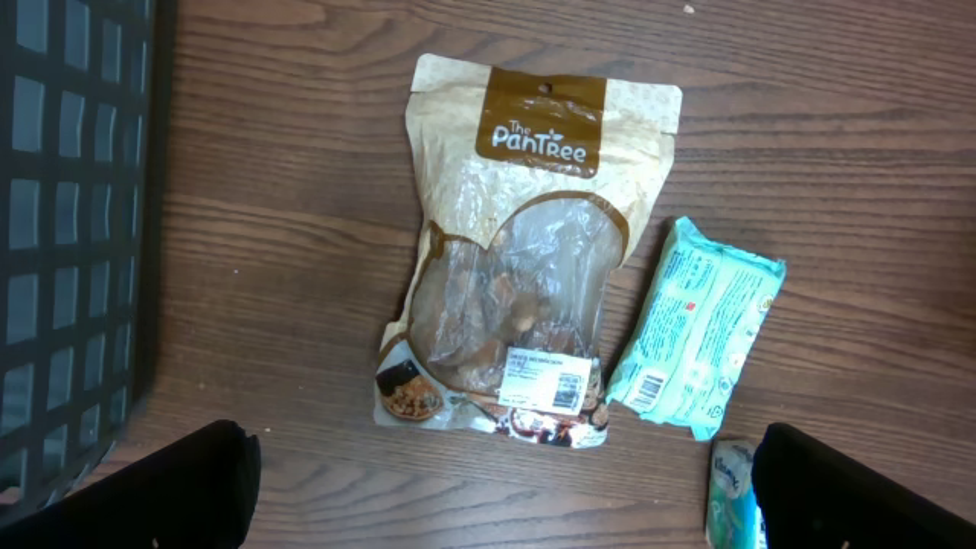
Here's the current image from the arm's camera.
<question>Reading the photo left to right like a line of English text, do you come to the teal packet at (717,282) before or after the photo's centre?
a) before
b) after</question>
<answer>b) after</answer>
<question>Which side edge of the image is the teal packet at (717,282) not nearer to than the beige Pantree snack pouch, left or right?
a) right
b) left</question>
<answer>b) left</answer>
